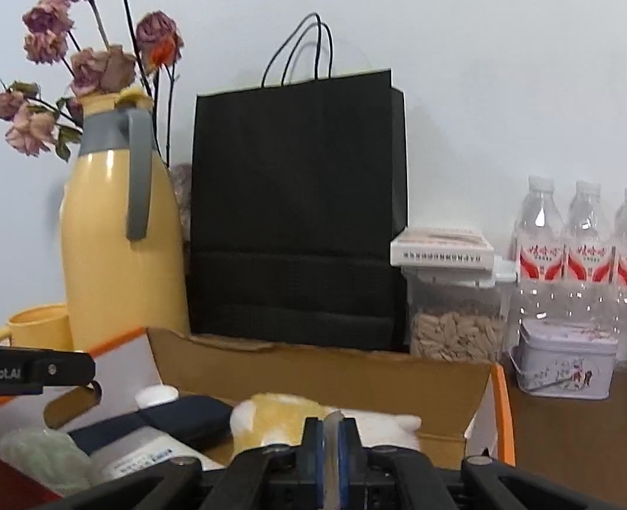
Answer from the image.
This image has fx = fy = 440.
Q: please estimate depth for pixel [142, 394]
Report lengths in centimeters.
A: Roughly 37.8 cm from the viewpoint.
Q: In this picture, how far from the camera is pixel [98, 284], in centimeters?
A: Somewhere near 40.4 cm.
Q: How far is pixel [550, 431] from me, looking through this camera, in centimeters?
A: 32.3 cm or so.
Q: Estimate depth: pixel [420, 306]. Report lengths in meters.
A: That's 0.442 m.
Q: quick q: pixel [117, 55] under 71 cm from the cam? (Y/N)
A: Y
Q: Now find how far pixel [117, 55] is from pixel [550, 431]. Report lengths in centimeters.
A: ~60.0 cm
